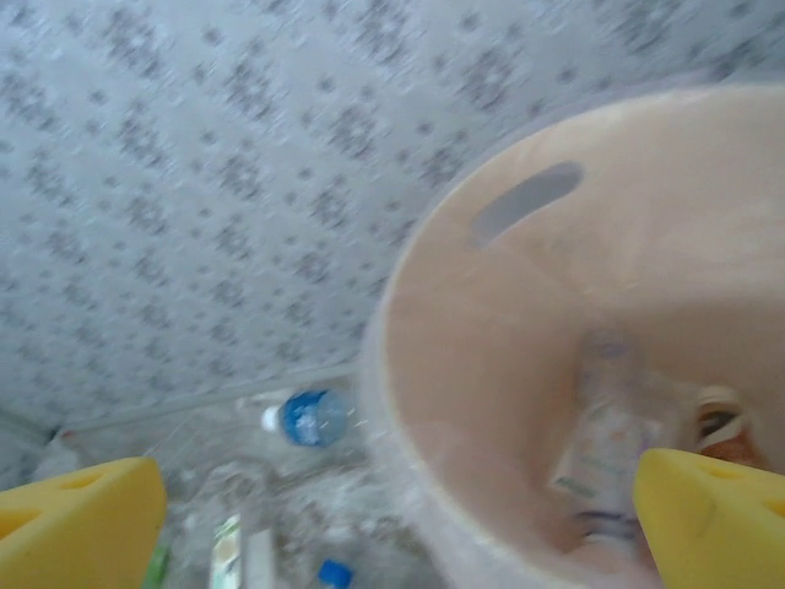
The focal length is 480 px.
Which side should I shove the orange-brown bottle at [724, 422] from, left or right, so it slides out of the frame across the more distant side edge?
Answer: Right
Turned upside down, would this picture show the orange-brown bottle at [724, 422] on the gripper's right?
Answer: No
